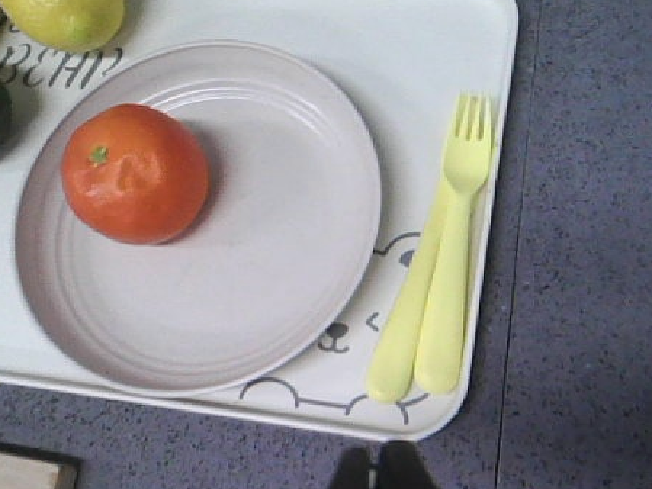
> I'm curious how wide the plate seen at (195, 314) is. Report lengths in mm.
197
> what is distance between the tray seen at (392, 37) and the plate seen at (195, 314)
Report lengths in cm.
19.3
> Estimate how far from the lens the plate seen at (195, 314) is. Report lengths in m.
0.382
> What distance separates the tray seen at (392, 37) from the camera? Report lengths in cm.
41.2
